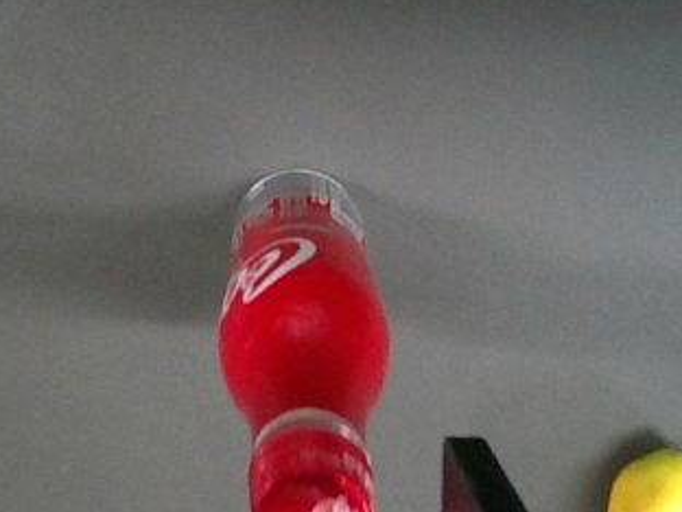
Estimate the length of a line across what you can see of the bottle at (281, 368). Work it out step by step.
Actual span ~ 4.4 cm
Edges: (221, 368), (387, 368)
Apparent span = 387 - 221 = 166 px
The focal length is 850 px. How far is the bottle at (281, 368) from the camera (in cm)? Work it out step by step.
Depth = focal length * actual span / apparent span = 850 * 4.4 / 166 = 22.5 cm
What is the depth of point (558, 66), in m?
0.333
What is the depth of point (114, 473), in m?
0.388
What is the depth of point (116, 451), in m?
0.385
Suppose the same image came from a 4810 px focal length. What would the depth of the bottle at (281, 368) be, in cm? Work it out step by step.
Depth = focal length * actual span / apparent span = 4810 * 4.4 / 166 = 127.5 cm
